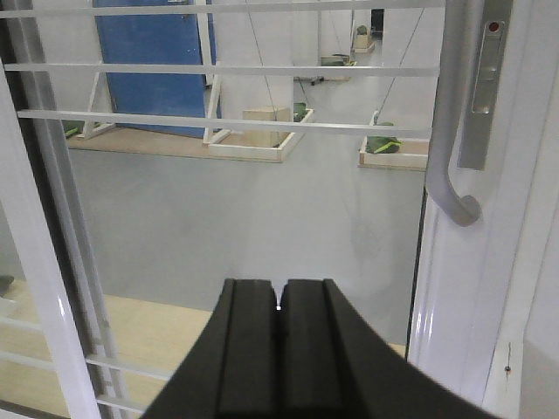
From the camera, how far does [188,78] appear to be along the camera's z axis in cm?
54.2

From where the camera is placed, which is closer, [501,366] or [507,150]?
[507,150]

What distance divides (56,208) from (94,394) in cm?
40.7

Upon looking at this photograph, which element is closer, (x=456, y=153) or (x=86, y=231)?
(x=456, y=153)

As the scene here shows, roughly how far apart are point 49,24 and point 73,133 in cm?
15.2

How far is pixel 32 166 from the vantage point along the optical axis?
26.15 inches

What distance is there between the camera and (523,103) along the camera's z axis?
43.7 centimetres

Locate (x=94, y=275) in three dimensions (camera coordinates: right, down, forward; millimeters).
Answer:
(-334, 145, 786)

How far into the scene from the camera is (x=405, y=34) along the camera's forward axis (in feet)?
1.502

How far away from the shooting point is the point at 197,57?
20.59 inches

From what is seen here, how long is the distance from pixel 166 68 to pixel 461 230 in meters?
0.408

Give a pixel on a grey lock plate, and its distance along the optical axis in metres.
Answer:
(484,79), 0.432 metres

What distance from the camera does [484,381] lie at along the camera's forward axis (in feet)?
1.907

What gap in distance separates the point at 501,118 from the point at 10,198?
0.717 metres

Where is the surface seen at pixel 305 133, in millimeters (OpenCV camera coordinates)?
(31, -76, 528)

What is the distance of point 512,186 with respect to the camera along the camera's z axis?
473mm

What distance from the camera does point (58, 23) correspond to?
0.575 m

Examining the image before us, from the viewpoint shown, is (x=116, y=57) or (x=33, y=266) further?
(x=33, y=266)
